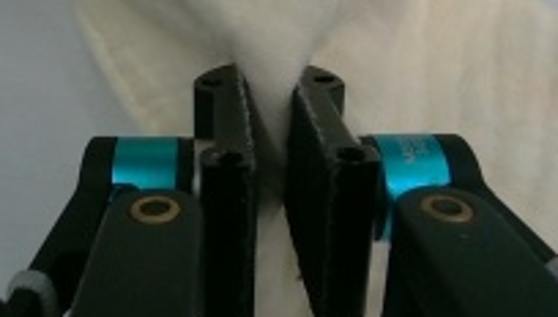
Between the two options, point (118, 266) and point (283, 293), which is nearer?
point (118, 266)

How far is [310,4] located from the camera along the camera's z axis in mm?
114

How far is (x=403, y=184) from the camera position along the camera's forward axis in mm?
83

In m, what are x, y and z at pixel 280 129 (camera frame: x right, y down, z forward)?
(0.000, -0.005, 0.107)

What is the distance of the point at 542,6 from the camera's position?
0.169 meters

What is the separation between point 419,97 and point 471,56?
22 mm

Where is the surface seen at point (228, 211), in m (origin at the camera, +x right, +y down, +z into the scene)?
(-0.007, 0.007, 0.077)

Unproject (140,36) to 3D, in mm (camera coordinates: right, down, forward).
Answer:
(-33, -29, 137)

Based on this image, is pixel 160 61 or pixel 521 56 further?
pixel 521 56

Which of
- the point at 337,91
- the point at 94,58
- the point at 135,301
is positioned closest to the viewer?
the point at 135,301

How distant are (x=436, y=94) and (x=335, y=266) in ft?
0.252

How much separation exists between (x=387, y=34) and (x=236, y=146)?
0.079m

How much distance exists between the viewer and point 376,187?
0.081 m

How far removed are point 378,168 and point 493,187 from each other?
0.076 meters

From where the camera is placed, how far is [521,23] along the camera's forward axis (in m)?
0.165

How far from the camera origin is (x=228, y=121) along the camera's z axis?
0.085 m

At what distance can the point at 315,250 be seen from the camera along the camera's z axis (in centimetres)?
8.7

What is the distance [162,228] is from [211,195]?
13 mm

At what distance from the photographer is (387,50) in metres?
0.145

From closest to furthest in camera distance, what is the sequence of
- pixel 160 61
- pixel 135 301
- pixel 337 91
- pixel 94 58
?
pixel 135 301
pixel 337 91
pixel 160 61
pixel 94 58

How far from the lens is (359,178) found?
0.262ft

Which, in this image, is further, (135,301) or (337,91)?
(337,91)

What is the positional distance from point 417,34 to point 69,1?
98 mm
